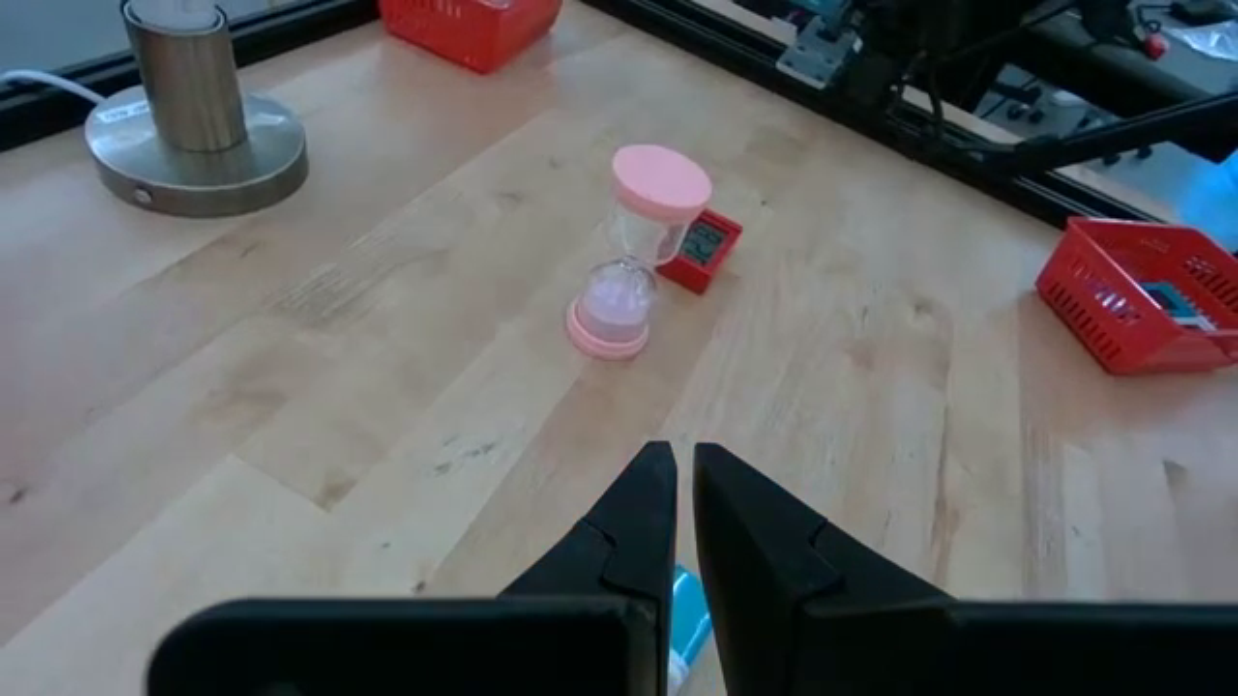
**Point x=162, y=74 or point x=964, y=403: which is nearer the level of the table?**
point x=964, y=403

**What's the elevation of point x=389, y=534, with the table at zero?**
0 millimeters

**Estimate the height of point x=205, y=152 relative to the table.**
19 millimeters

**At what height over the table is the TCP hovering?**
148 millimeters

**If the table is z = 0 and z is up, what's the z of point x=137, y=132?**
20 millimeters

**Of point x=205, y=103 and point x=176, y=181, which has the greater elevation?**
point x=205, y=103

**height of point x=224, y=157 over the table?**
18 millimeters

